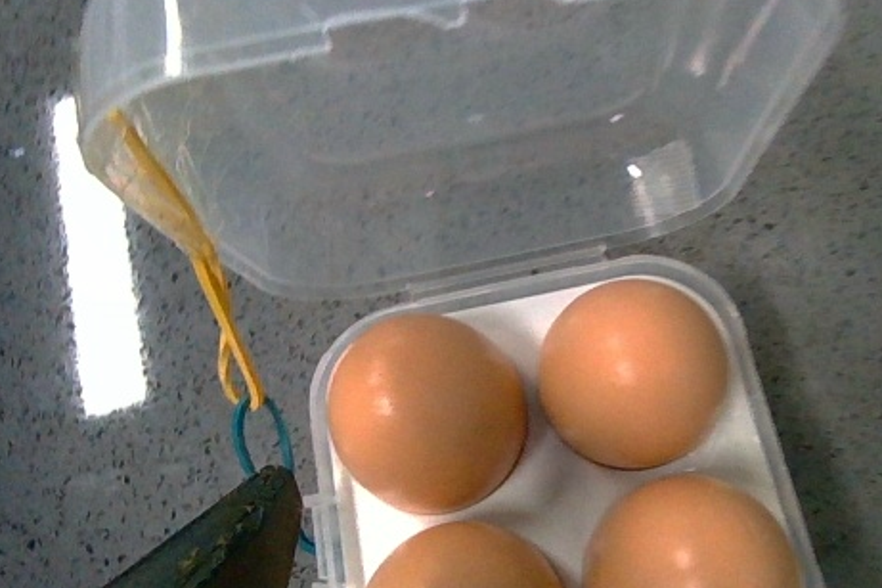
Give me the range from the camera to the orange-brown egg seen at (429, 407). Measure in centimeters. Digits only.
14.6
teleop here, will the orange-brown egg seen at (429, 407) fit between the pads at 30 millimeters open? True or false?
false
